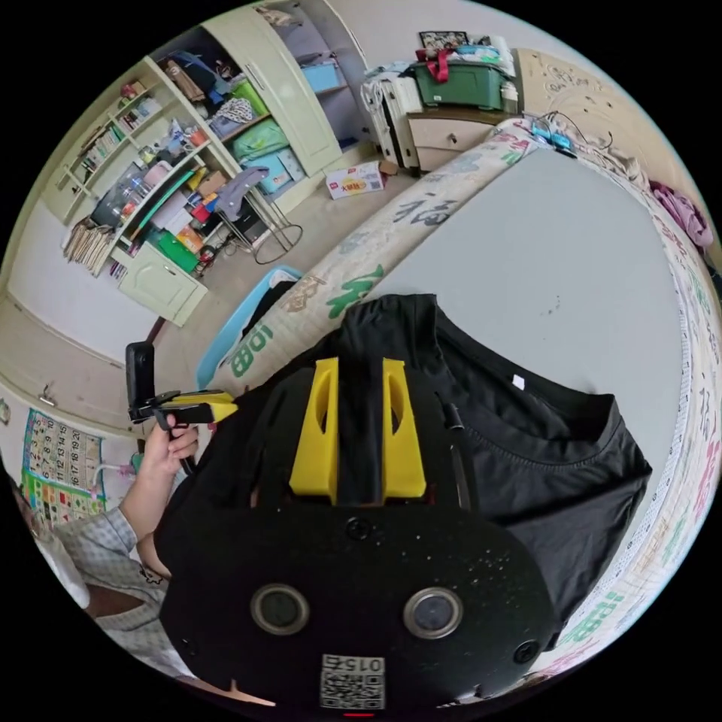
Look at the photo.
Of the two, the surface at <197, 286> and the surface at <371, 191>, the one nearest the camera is the surface at <371, 191>.
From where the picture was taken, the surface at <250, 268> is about one hundred ninety-eight centimetres away.
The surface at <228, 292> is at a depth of one hundred ninety-seven centimetres.
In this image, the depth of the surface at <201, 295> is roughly two hundred fourteen centimetres.
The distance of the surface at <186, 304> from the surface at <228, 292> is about seventy-one centimetres.
